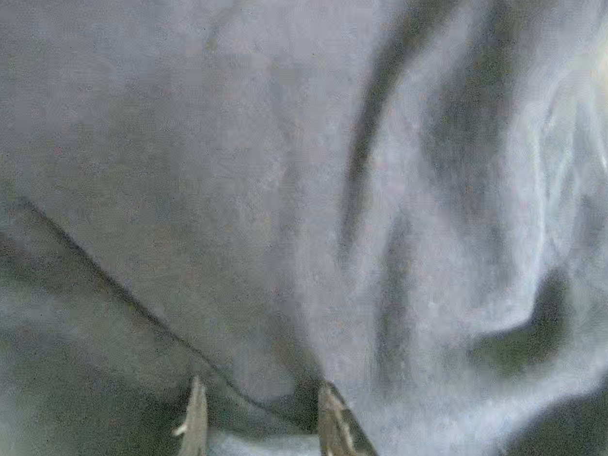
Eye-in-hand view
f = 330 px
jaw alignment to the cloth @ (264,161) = 0.1cm right / 5.7cm up
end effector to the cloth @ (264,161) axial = 3.2cm
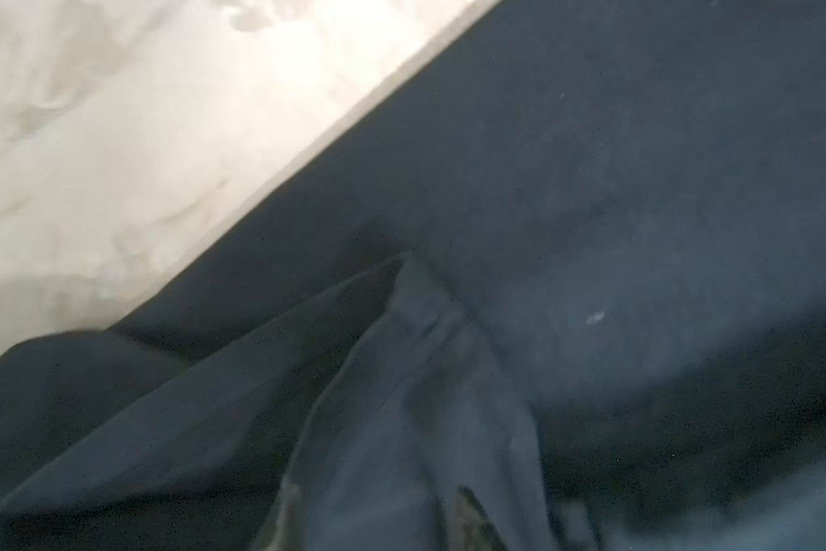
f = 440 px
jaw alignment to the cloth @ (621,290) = 7.3cm right / 2.0cm up
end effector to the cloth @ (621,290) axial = 5.0cm
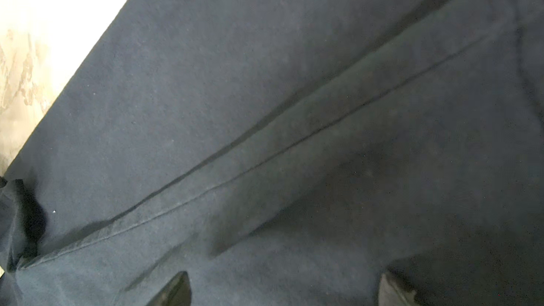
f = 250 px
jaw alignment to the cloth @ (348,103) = 2.4cm right / 6.0cm up
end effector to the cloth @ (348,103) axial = 2.7cm
